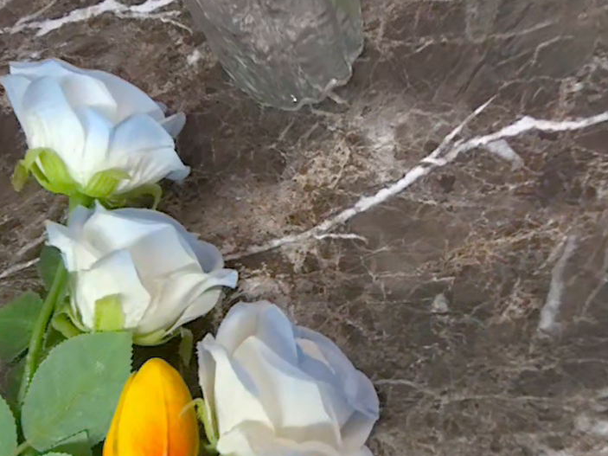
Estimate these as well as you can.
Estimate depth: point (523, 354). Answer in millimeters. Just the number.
232
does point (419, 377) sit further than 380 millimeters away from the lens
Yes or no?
no
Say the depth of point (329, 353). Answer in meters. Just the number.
0.234
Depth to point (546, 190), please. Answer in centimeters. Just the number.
25.6
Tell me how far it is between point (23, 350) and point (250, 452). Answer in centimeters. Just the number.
14.6
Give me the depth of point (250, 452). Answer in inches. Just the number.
8.1
